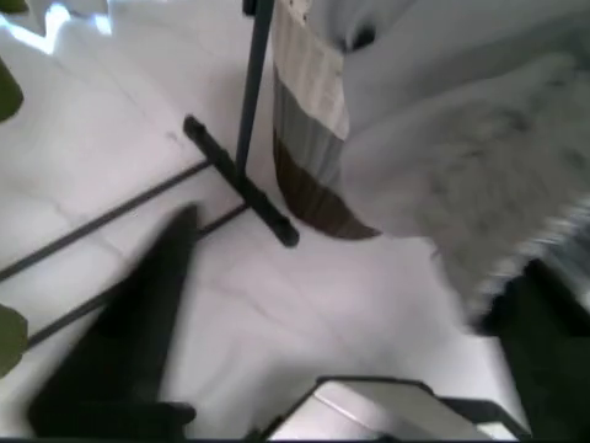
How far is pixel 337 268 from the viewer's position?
87.1 centimetres

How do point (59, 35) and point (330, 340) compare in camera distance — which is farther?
point (59, 35)

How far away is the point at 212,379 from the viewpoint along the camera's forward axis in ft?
2.363

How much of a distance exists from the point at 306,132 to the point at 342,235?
29.2 cm

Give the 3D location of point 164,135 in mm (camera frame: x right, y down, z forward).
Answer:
(-303, -199, 930)

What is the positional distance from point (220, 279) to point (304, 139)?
1.087ft

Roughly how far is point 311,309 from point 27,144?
69.9 centimetres

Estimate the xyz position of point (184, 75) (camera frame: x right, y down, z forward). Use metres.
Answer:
(-0.283, -0.376, 1.032)

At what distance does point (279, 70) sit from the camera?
62.9cm

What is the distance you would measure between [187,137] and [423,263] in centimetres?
62.3

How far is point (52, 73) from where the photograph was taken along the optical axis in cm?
94.6

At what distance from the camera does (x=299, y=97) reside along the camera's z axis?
24.47 inches

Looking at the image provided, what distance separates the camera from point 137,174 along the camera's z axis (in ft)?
2.853

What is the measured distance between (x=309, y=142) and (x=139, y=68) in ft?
1.931

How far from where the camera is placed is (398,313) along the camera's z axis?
851mm

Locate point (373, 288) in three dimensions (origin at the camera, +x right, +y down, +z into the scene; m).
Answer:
(0.170, 0.145, 0.866)

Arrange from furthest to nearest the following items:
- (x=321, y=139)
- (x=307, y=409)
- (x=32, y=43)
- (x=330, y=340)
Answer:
1. (x=32, y=43)
2. (x=330, y=340)
3. (x=321, y=139)
4. (x=307, y=409)

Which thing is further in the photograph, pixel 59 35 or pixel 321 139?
pixel 59 35

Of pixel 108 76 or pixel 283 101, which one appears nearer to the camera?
pixel 283 101

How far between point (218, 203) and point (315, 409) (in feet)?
1.633

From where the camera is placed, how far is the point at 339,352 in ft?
2.590

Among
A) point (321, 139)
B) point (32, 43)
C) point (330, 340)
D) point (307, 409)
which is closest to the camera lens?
point (307, 409)

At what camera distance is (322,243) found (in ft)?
2.929
